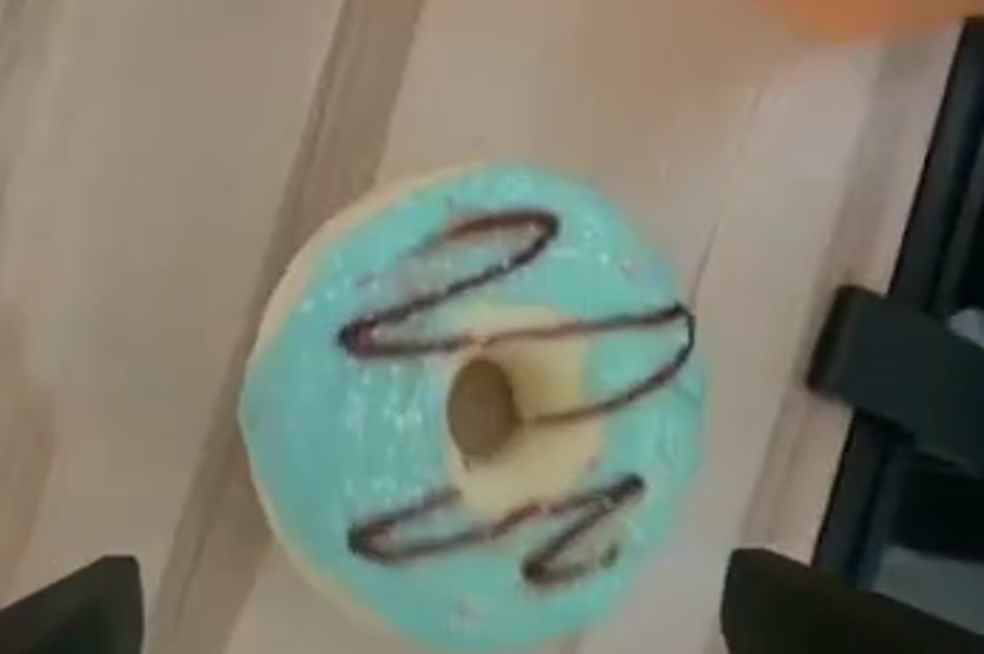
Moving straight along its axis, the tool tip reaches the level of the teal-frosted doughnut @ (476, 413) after 8 centimetres.
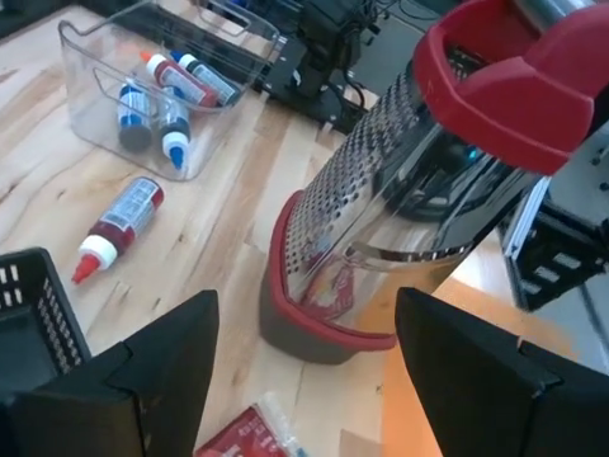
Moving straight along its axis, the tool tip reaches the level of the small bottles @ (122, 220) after 24 centimetres.
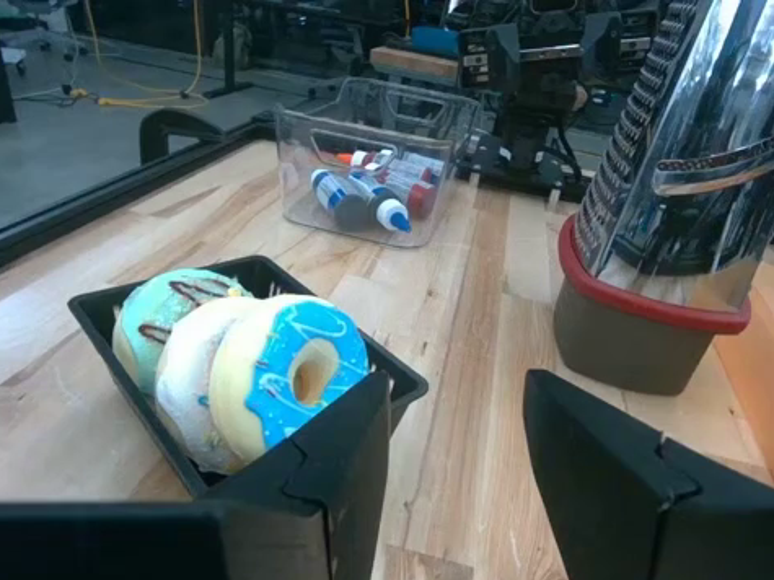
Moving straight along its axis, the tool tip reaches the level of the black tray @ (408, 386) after 13 centimetres.
